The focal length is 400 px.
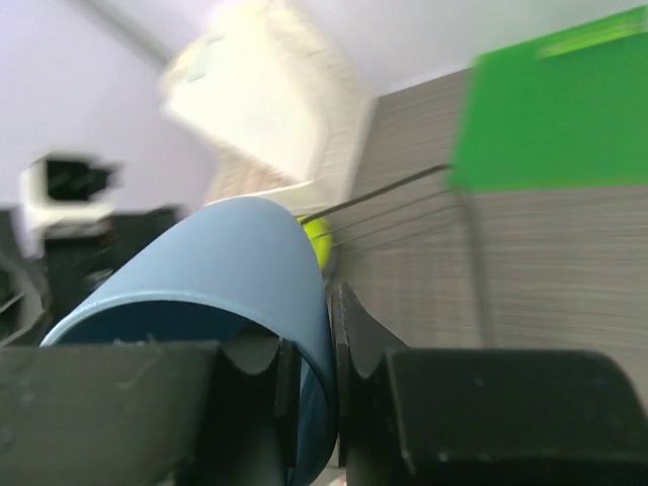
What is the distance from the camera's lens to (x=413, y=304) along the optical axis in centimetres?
50.8

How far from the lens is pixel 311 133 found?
2.221 feet

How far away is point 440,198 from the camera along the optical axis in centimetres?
54.6

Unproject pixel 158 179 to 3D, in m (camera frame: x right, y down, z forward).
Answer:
(-0.348, -0.131, 0.824)

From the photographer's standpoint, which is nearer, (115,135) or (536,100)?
(536,100)

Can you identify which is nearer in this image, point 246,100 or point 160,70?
point 246,100

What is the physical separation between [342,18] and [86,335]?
656 mm

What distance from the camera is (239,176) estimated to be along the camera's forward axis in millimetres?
797

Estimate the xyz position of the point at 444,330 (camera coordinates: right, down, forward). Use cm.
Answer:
(14.1, 10.4, 46.6)

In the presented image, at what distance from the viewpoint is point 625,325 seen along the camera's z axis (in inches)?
13.95

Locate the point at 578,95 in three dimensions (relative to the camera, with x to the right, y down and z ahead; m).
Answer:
(0.301, -0.175, 0.467)

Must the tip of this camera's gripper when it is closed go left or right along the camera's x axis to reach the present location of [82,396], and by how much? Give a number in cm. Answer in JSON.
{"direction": "left", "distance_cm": 1.7}

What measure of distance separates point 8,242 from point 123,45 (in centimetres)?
68.2

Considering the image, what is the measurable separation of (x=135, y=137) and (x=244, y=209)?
2.506 ft

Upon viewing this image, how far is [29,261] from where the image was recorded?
0.24 metres

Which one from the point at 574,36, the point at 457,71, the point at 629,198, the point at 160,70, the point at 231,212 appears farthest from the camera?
the point at 160,70

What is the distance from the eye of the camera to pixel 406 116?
2.163 feet

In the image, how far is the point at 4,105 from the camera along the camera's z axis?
64.5cm

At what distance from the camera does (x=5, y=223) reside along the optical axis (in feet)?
0.85

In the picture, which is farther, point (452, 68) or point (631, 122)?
point (452, 68)

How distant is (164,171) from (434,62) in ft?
1.87

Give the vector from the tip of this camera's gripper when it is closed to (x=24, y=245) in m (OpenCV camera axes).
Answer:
(-0.191, -0.016, 0.104)

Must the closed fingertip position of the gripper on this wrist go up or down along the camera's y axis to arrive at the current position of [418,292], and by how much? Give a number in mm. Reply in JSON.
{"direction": "down", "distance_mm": 46}

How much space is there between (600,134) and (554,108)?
0.230ft

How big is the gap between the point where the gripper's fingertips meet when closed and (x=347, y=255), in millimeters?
473

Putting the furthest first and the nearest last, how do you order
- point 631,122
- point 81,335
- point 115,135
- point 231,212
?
point 115,135 → point 631,122 → point 231,212 → point 81,335

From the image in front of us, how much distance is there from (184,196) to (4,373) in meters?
0.88
